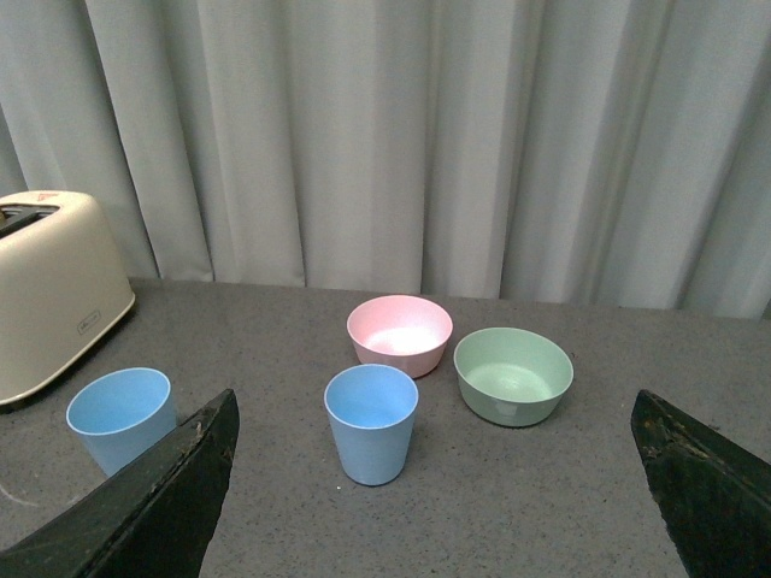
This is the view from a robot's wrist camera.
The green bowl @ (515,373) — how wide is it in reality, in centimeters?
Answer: Maybe 11.5 centimeters.
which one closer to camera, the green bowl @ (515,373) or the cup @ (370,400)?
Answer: The nearer one is the cup.
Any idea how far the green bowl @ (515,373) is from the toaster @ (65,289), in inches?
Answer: Around 19.9 inches, point to point.
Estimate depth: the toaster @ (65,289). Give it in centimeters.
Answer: I'd estimate 52.3 centimeters.
